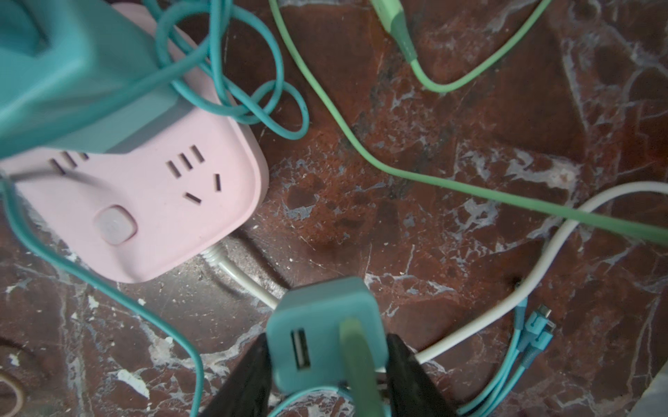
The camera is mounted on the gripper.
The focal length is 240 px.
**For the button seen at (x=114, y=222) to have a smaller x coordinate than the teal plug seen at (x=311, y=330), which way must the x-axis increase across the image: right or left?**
Right.

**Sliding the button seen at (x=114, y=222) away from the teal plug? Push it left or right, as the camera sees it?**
Left.

